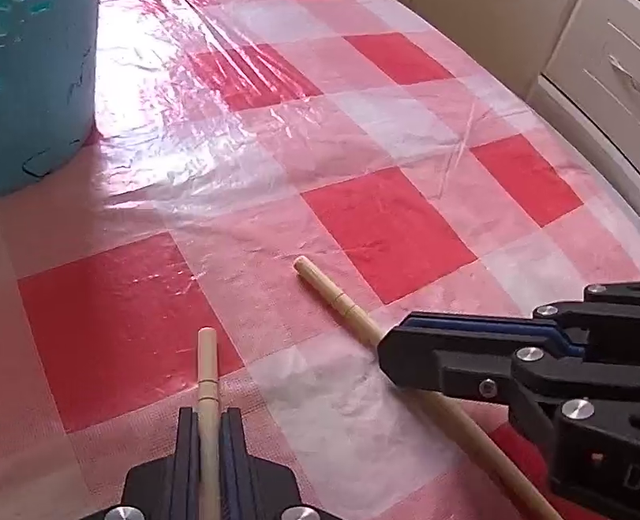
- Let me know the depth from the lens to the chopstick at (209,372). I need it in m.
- The chopstick at (209,372) appears at a camera distance of 0.130 m.
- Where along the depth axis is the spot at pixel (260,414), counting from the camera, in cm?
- The spot at pixel (260,414) sits 13.1 cm from the camera.
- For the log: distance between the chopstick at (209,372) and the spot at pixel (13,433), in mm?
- Between the chopstick at (209,372) and the spot at pixel (13,433), the distance is 58 mm.
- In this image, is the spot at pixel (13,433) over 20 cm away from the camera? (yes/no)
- no
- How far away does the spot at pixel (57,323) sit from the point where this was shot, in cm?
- The distance from the camera to the spot at pixel (57,323) is 13.0 cm.
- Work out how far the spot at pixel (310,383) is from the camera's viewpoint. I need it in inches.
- In camera coordinates, the spot at pixel (310,383) has a depth of 5.6 in.
